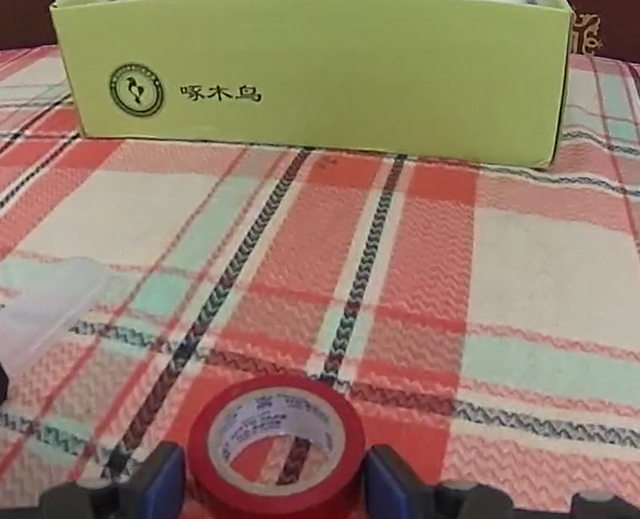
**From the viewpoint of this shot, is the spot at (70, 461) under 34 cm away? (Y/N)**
Y

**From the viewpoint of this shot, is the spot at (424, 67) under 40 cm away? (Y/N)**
Y

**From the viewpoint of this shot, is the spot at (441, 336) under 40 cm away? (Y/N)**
Y

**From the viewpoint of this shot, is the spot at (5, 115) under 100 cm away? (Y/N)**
Y

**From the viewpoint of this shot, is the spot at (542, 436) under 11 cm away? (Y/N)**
N

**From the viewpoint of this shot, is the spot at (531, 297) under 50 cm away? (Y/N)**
Y

